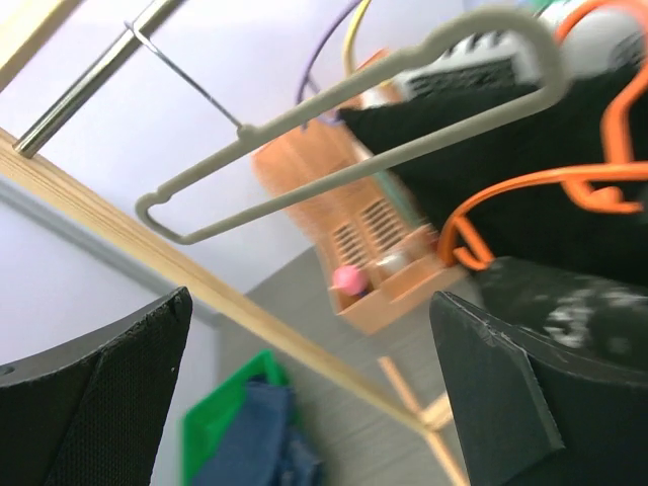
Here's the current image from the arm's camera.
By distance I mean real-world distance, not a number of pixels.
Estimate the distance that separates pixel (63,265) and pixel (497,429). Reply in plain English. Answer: It's about 34.8 inches.
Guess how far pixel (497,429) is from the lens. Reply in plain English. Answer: Roughly 3.8 inches from the viewpoint.
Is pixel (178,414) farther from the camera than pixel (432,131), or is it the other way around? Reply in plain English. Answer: That would be pixel (178,414).
